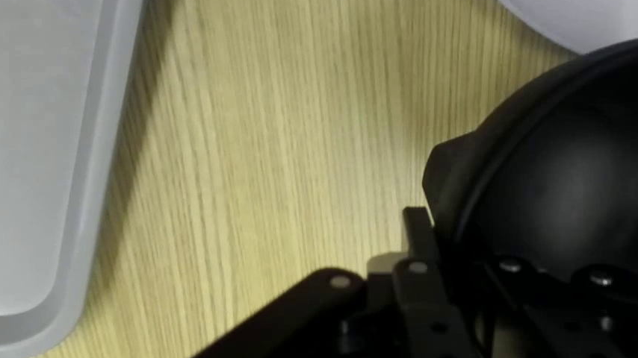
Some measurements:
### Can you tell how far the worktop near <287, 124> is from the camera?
26.1 centimetres

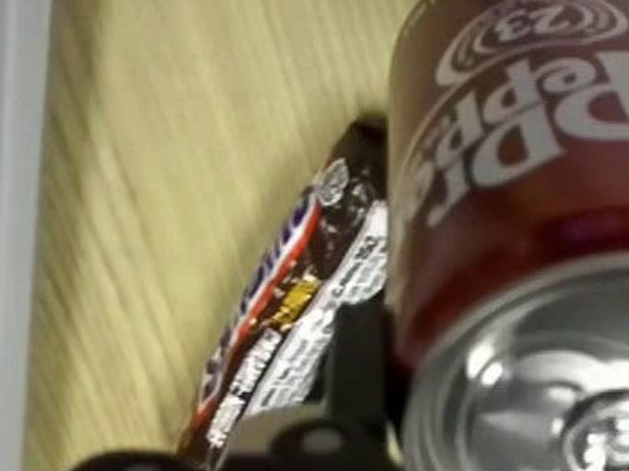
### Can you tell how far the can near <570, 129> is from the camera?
14.9 centimetres

